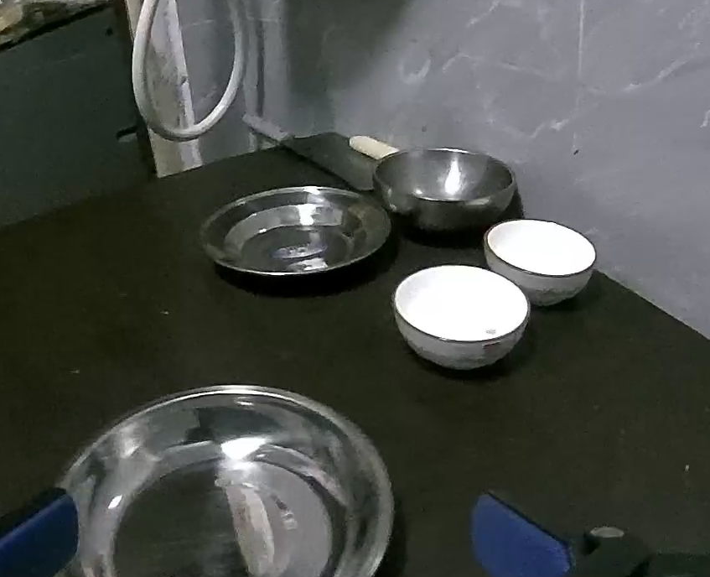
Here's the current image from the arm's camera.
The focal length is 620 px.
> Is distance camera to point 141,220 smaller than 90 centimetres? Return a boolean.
true
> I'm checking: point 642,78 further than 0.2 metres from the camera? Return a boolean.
true
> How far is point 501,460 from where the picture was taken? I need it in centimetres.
32 centimetres
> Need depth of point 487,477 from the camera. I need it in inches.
12 inches
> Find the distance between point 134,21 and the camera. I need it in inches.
32 inches
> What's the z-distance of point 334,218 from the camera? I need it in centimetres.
54 centimetres
